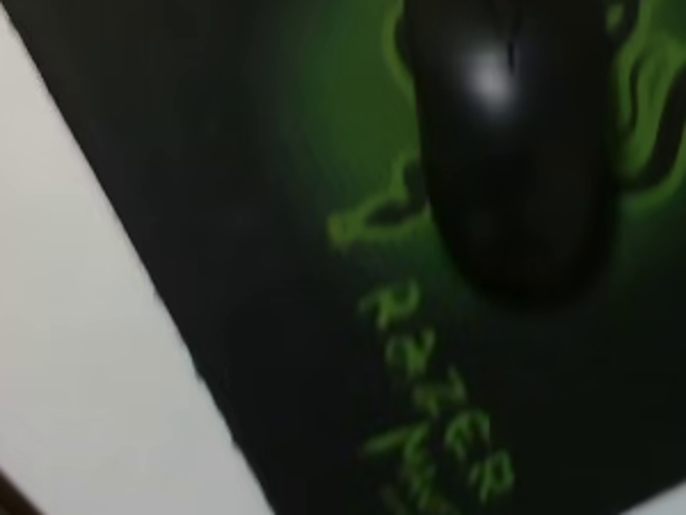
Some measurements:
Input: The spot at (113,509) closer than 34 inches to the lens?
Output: Yes
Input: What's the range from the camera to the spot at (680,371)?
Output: Roughly 15.9 inches
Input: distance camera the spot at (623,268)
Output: Roughly 16.3 inches
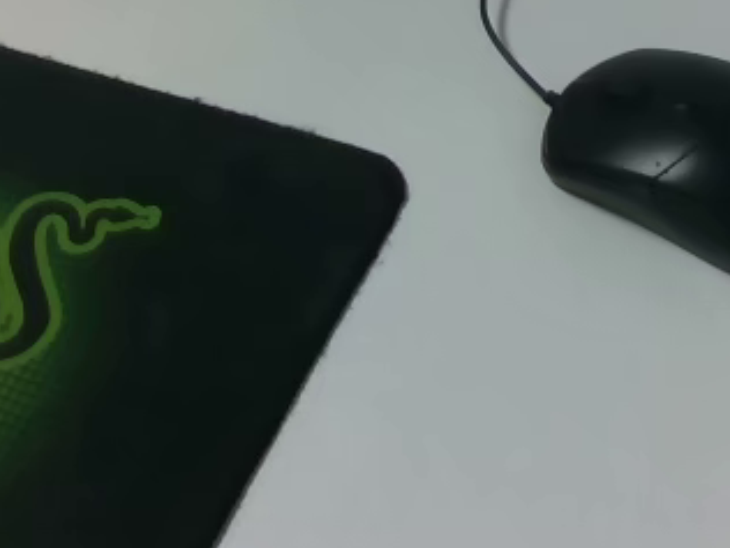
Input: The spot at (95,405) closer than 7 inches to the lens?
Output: No
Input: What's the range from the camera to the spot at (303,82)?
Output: Roughly 19.4 inches
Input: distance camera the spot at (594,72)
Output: Roughly 17.8 inches
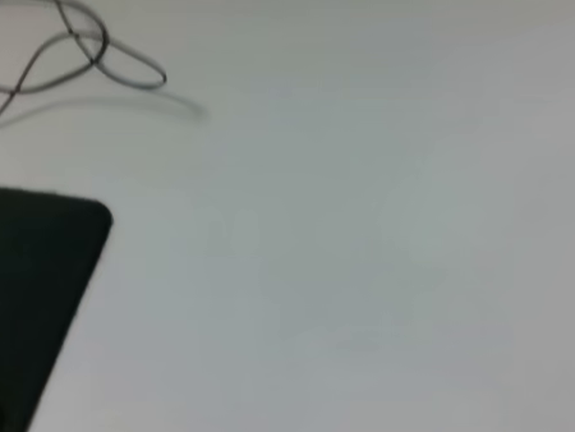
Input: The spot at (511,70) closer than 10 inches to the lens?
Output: No
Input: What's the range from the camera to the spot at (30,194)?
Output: Roughly 18.4 inches
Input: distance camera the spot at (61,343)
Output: Roughly 16.2 inches
